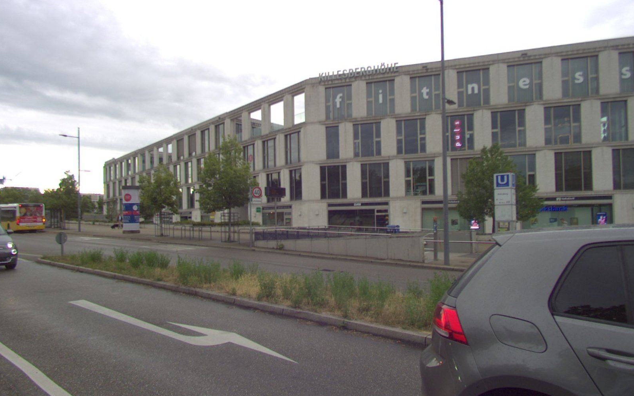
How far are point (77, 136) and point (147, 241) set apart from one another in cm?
1929

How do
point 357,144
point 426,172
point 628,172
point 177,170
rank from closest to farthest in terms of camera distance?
point 628,172 < point 426,172 < point 357,144 < point 177,170

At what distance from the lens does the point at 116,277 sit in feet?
30.3

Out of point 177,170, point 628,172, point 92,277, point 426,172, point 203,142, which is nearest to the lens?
point 92,277

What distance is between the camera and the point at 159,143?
69512 mm

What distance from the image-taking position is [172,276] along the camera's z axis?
359 inches

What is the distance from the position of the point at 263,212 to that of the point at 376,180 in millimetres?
14143

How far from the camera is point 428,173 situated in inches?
1504

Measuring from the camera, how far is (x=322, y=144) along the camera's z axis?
133 ft

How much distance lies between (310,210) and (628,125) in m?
28.0

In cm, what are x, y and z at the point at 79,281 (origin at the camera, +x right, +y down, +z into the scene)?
(-566, 194, 905)

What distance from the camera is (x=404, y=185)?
127 ft

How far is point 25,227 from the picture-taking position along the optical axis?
39091mm

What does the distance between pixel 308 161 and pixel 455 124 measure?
14.5 meters

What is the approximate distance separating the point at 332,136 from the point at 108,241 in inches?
985

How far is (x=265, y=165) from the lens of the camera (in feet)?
155

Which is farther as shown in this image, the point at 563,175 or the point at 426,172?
the point at 426,172

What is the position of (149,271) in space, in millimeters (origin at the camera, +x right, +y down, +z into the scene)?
(-3915, 1666, 8978)

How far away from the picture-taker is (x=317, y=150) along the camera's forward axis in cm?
4065

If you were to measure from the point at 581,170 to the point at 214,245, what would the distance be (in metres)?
35.5

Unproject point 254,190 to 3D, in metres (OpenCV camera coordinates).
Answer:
(-3.94, -0.45, 24.40)

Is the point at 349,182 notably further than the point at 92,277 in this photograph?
Yes
